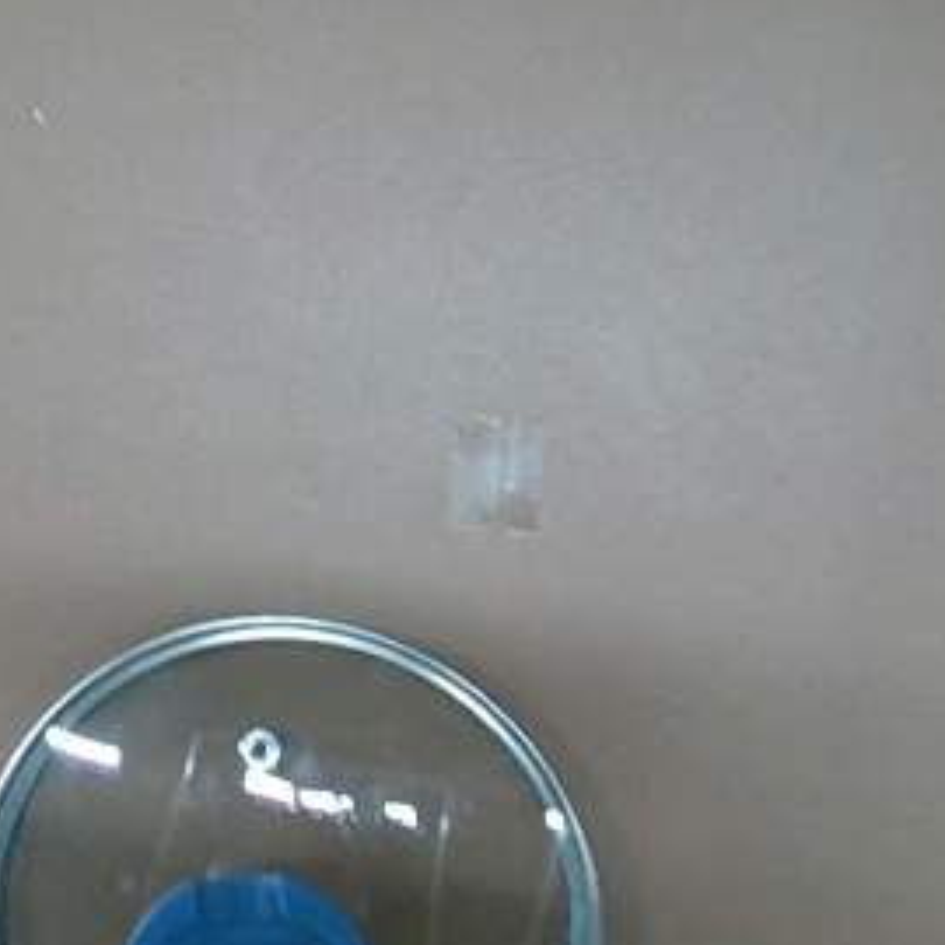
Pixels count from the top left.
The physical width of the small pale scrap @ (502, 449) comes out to twenty-three millimetres.
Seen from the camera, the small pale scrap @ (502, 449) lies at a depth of three hundred sixty-two millimetres.
